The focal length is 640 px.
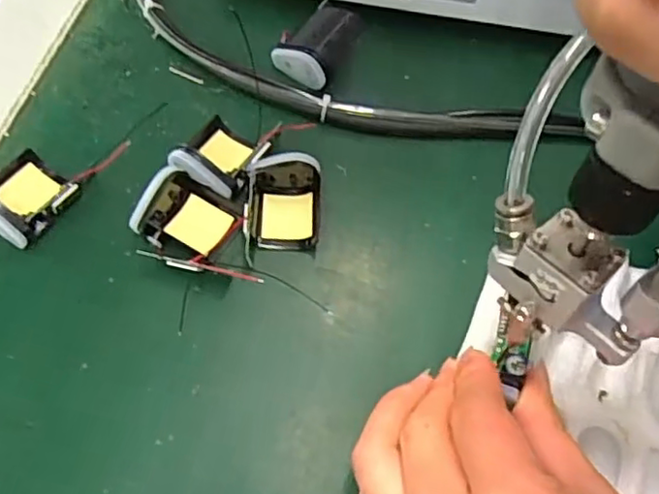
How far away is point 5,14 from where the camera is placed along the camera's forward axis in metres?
0.369

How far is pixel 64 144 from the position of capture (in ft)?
1.082

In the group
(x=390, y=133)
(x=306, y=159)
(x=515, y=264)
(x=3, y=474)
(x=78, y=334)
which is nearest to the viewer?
(x=515, y=264)

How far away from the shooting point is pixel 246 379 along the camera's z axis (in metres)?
0.276

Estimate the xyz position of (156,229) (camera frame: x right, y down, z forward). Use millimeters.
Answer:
(-80, -8, 295)

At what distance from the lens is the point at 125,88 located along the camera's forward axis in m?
0.353

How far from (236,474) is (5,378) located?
0.346ft

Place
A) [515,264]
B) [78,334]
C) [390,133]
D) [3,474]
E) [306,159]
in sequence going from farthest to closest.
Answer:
1. [390,133]
2. [306,159]
3. [78,334]
4. [3,474]
5. [515,264]

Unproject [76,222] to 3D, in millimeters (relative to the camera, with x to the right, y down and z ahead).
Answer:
(-123, -12, 310)

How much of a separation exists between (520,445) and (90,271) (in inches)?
7.93

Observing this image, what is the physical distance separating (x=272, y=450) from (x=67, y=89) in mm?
226

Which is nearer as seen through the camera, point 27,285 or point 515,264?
point 515,264

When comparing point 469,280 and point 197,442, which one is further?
point 469,280

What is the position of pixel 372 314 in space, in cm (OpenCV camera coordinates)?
(2.0, 3.1, 29.4)

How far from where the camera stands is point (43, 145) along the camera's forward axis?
0.327 m

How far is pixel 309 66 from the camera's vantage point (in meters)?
0.345

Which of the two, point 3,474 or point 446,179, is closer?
point 3,474

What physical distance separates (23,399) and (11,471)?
0.093ft

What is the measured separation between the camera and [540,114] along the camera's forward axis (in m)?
0.194

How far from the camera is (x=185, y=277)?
296 mm

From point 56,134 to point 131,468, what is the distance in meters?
0.178

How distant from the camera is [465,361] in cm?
24.9

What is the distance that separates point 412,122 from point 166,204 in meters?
0.135
